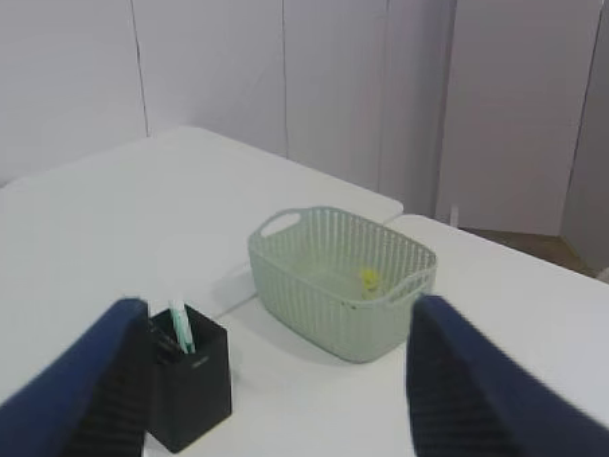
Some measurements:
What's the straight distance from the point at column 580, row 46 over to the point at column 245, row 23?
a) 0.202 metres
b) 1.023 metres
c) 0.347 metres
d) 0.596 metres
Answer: b) 1.023 metres
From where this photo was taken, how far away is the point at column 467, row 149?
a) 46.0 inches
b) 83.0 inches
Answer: b) 83.0 inches
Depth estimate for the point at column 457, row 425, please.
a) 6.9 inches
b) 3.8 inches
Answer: b) 3.8 inches
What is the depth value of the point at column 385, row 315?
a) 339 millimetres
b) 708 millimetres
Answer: b) 708 millimetres
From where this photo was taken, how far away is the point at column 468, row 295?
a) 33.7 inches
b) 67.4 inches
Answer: a) 33.7 inches
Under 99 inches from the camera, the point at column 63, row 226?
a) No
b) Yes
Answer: b) Yes
